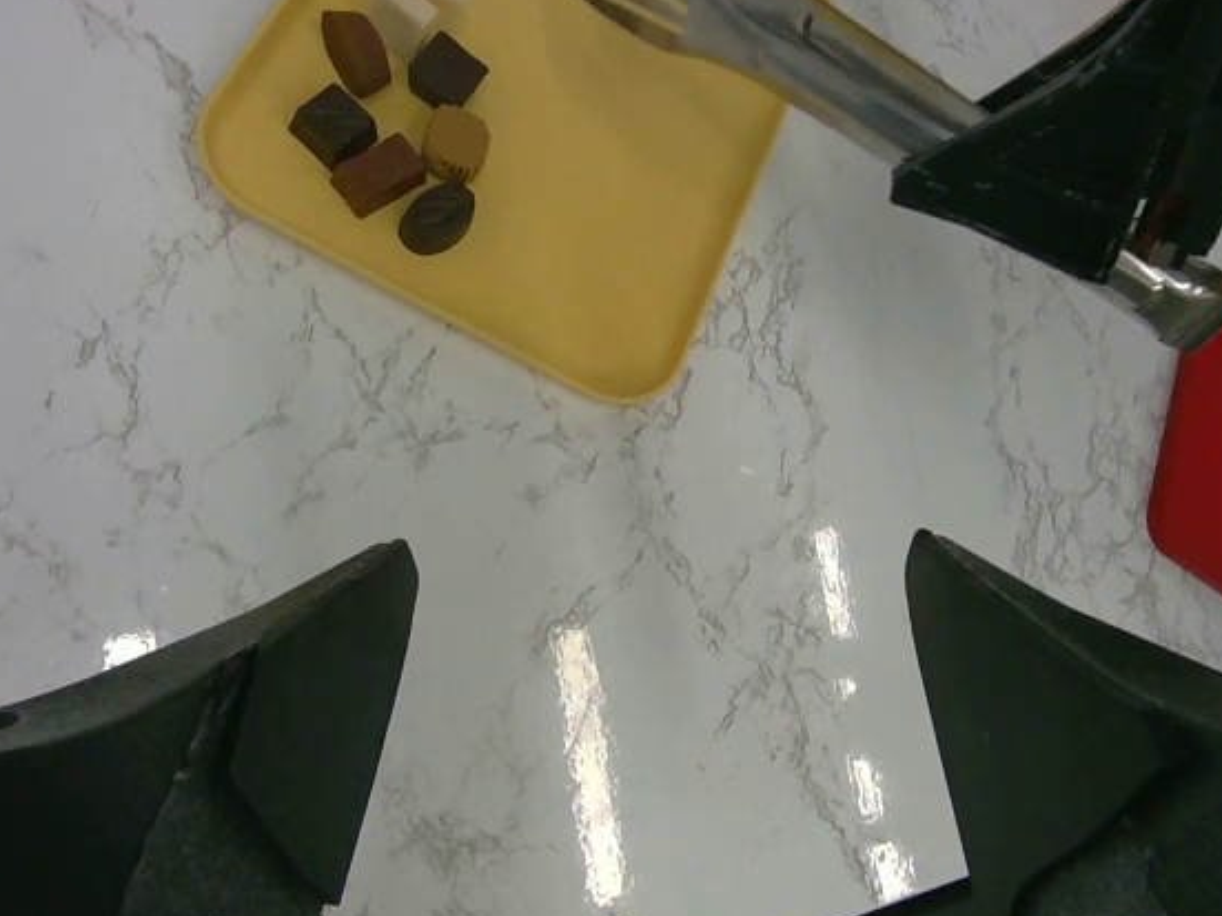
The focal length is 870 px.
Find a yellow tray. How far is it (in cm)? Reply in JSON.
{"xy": [630, 149], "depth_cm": 42.3}
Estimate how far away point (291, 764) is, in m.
0.10
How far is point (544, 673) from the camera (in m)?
0.36
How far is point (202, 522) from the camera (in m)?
0.32
